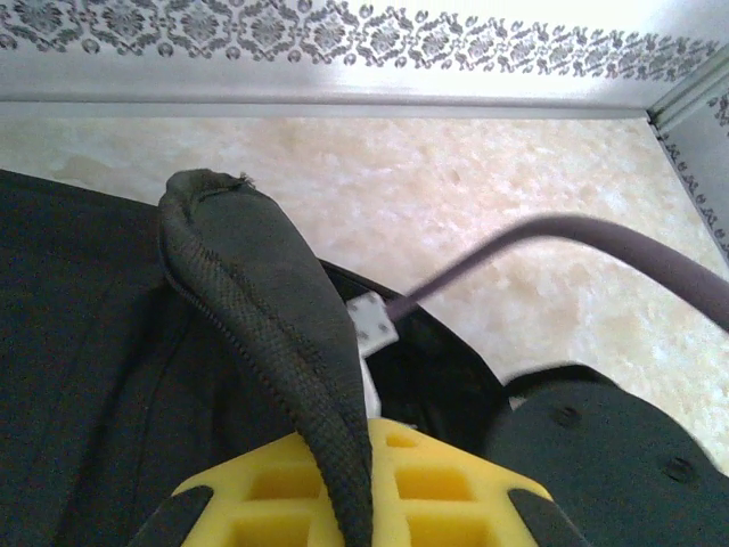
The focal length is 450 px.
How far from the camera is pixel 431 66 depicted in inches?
19.86

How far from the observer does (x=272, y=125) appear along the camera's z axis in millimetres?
456

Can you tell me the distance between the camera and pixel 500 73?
0.545 m

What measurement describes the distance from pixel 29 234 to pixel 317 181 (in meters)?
0.243

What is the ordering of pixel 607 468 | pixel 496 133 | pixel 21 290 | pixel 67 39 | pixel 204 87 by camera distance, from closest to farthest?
pixel 607 468
pixel 21 290
pixel 67 39
pixel 204 87
pixel 496 133

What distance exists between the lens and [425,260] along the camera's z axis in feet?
1.473

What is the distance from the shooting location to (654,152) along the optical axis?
63.8 cm

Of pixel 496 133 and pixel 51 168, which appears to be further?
pixel 496 133

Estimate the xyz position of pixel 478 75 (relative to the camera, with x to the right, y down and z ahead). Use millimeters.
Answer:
(148, -244, 539)

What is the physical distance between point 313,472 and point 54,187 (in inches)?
13.38

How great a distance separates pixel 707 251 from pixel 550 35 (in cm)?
35.3

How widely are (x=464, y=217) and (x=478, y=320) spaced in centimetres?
11.7

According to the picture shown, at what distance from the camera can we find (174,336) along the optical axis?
12.24 inches

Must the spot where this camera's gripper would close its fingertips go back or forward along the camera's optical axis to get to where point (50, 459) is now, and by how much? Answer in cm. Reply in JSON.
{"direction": "forward", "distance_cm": 15.6}

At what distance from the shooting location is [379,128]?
499 millimetres

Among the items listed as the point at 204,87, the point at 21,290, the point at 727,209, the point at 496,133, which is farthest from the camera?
the point at 727,209

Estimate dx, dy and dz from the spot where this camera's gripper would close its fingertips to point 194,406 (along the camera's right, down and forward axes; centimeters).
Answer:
(-10.7, 5.0, 19.9)

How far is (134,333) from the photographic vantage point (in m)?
0.300

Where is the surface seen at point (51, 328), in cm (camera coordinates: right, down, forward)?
(-19.6, 3.3, 28.6)

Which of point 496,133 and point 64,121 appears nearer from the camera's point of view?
point 64,121

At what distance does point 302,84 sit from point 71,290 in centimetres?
31.0

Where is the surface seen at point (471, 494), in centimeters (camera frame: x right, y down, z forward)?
(1.7, 3.2, 6.5)

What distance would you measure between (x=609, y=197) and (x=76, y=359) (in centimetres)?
59.9

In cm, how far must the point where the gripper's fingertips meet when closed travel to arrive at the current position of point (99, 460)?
23.7

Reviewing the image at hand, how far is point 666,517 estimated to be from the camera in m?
0.102

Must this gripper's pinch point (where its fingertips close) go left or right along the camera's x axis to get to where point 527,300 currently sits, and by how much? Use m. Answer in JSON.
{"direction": "right", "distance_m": 0.178}
